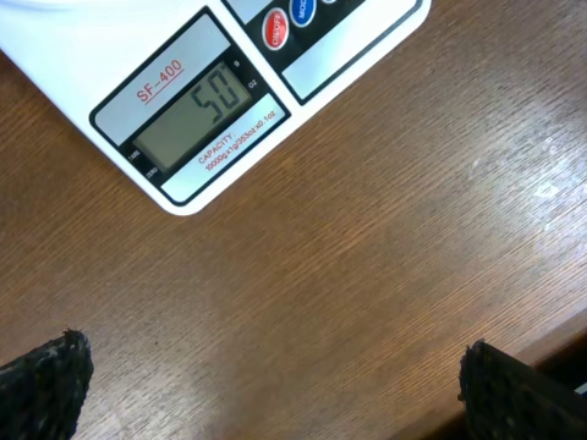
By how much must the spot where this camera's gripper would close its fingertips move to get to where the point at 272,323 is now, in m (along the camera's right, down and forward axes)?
(-0.009, 0.025, 0.132)

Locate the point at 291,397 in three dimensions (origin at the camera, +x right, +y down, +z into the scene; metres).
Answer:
(-0.001, 0.110, 0.245)

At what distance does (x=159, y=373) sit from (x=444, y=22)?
0.787 feet

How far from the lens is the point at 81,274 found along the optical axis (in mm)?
206

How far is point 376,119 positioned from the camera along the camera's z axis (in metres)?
0.198

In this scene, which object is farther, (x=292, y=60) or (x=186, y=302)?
(x=186, y=302)

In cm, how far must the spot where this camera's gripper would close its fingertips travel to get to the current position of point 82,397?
5.1

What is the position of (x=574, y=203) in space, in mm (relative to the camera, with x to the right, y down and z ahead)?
(157, -9, 224)

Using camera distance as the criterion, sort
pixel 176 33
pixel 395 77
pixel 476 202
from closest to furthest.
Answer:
pixel 176 33
pixel 395 77
pixel 476 202

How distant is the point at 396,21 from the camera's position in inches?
6.71

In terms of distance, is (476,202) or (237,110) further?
(476,202)

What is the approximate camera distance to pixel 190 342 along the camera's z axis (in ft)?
0.739

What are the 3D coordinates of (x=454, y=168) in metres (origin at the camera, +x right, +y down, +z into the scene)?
(0.084, -0.027, 0.210)

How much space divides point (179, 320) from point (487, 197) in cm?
18.3

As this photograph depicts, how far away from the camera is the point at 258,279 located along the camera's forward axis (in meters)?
0.218

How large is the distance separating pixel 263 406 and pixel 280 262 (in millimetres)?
98

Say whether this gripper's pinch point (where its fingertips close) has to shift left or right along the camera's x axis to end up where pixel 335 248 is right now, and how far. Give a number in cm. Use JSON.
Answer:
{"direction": "right", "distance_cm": 2.6}

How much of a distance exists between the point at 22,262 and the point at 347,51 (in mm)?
192

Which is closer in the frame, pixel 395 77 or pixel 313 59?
pixel 313 59

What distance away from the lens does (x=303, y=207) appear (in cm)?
20.8

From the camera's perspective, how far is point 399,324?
0.775ft

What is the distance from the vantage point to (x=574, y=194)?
22.3cm

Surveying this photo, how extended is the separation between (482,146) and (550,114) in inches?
1.51

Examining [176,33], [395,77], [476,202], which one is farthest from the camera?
[476,202]

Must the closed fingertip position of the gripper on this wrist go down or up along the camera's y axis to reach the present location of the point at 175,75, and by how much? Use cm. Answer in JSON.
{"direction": "up", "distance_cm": 9.4}

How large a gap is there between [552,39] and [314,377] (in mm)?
221

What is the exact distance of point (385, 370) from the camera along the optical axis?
0.246 m
